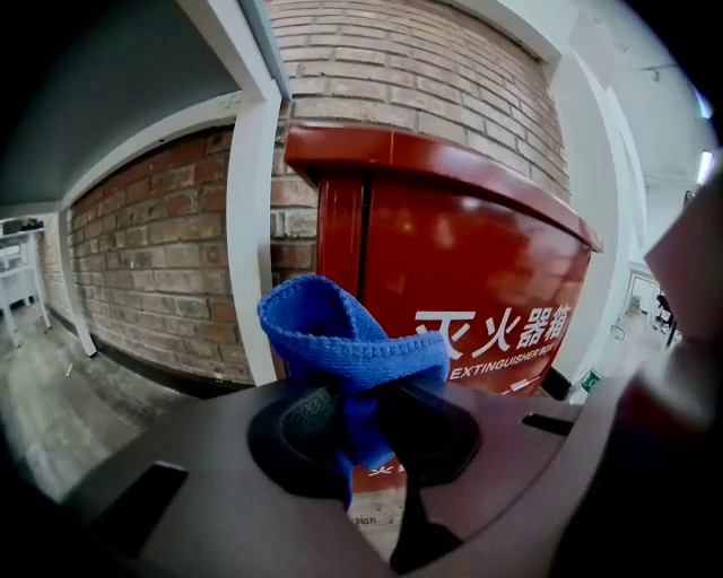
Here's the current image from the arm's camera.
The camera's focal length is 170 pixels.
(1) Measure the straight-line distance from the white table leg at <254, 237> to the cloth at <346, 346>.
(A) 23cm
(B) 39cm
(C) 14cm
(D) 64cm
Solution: (A)
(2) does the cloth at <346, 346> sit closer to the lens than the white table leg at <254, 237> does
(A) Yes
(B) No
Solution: (A)
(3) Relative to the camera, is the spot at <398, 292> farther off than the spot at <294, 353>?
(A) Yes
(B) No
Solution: (A)
